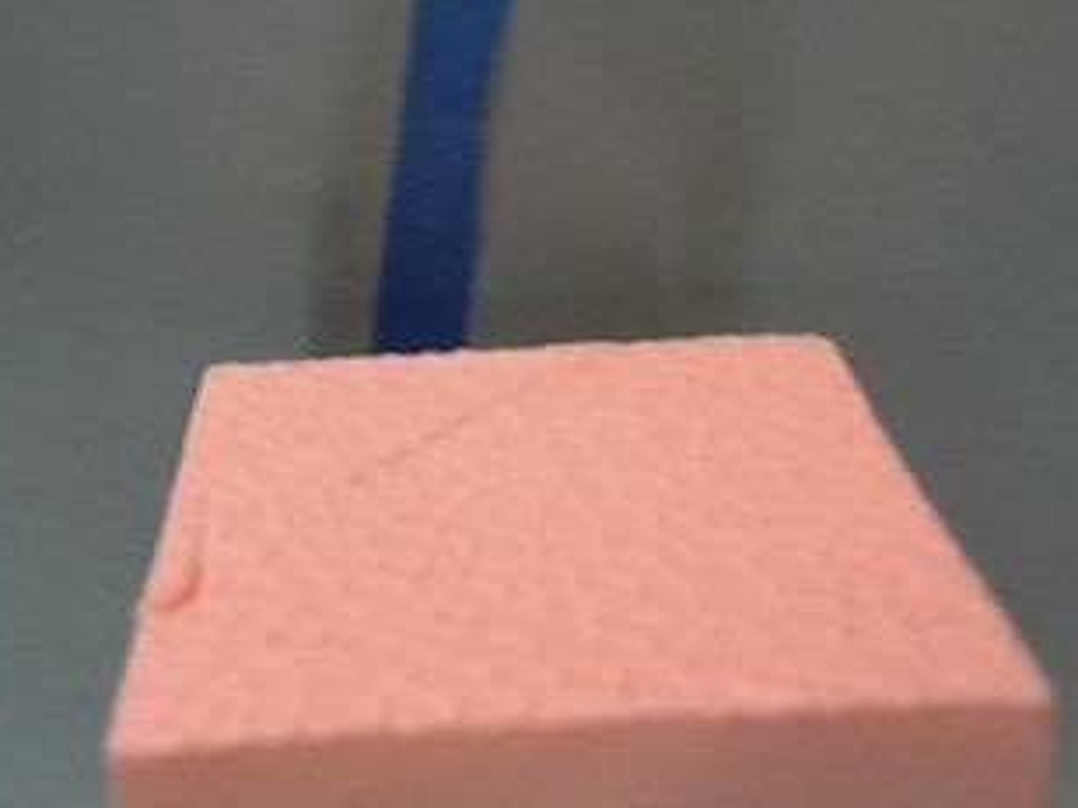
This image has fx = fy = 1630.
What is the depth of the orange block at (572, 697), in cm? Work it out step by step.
Actual span ≈ 5.9 cm
Endpoints: (120, 697), (1048, 697)
Span in the image = 1048 − 120 = 928 px
Distance = focal length × actual span / span in the image = 1630 × 5.9 / 928 = 10.4 cm
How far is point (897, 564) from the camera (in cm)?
11.4
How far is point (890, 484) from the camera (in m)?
0.126
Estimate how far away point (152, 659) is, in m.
0.109
